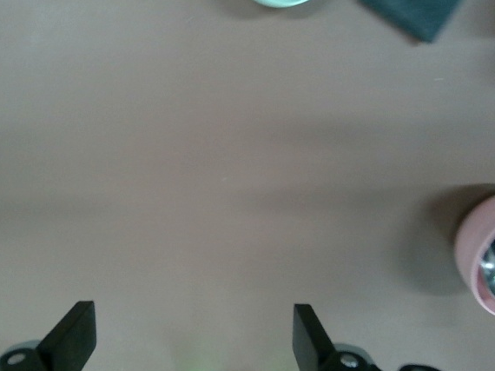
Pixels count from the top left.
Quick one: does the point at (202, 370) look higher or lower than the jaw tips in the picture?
lower

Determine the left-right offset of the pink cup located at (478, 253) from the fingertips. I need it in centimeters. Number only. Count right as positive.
35.2

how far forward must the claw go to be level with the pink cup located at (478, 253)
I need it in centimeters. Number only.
26.3

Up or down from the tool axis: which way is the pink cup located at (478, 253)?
down

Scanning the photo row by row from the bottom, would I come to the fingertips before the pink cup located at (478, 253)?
yes

